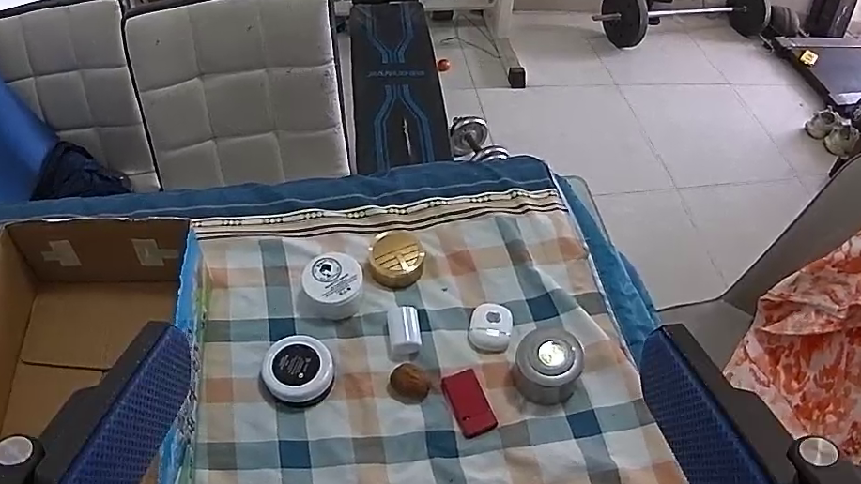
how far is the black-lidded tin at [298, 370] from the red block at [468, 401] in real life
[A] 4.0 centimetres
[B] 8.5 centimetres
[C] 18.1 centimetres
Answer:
[C]
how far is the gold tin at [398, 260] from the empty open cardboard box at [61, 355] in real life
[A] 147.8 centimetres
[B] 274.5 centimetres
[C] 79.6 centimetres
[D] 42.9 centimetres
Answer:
[D]
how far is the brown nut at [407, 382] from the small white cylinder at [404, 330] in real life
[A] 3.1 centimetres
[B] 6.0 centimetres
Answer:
[B]
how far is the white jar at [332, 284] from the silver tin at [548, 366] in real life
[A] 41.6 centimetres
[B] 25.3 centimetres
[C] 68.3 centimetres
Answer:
[B]
